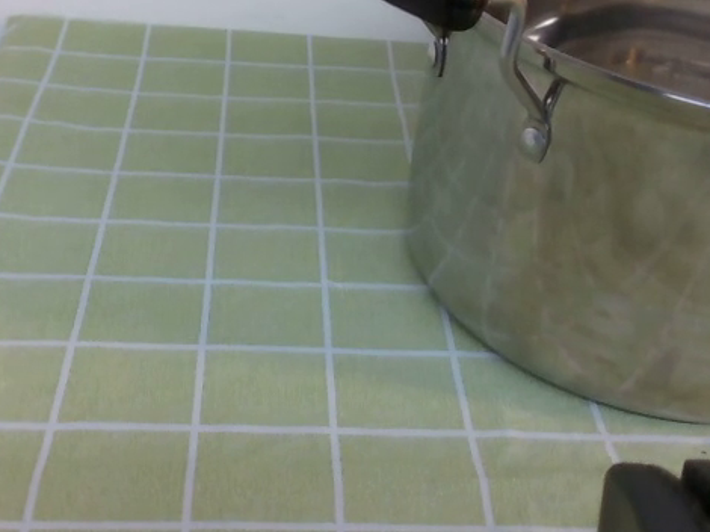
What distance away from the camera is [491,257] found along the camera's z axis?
1.127 ft

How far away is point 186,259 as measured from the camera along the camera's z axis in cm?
40.4

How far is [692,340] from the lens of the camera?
0.32 metres

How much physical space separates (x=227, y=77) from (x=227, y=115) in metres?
0.05

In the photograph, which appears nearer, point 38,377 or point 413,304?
point 38,377

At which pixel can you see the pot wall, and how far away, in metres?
(609, 259), 0.306 metres

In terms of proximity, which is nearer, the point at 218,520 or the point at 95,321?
the point at 218,520

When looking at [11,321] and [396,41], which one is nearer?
[11,321]

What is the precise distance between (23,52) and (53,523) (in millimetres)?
355

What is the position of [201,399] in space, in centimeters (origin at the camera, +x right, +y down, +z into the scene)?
(-5.7, 5.0, 33.6)

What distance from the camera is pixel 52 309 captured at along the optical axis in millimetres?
368

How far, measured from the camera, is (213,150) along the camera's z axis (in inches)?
18.93

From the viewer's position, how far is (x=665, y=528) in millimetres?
93

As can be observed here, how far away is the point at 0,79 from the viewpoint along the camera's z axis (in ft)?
1.71

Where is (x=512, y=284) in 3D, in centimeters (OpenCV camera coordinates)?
(5.8, 0.7, 34.1)

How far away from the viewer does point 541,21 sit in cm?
44.8

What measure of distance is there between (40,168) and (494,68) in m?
0.25

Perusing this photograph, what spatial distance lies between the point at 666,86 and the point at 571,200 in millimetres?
213
